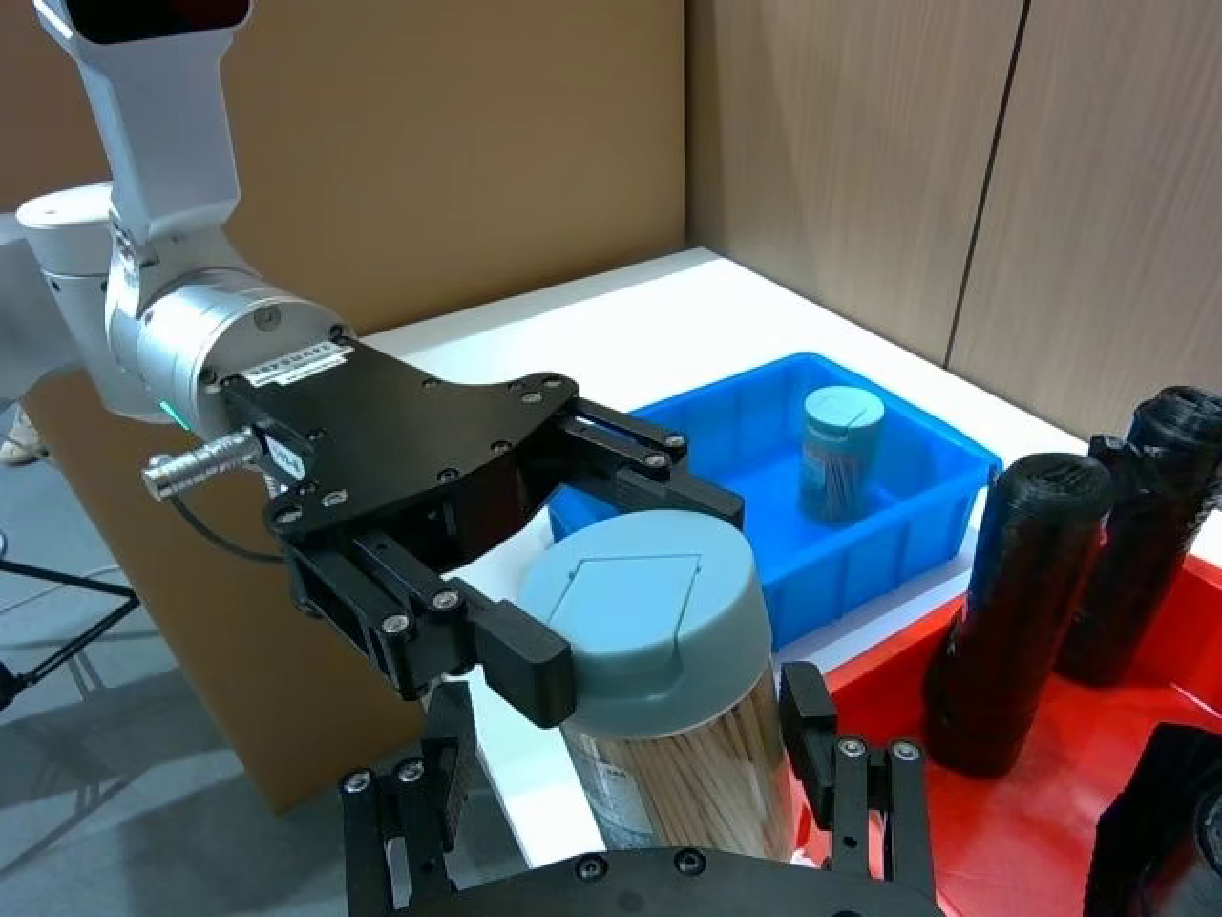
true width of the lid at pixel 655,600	37 mm
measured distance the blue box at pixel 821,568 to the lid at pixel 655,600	281 mm
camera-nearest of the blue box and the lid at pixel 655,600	The lid
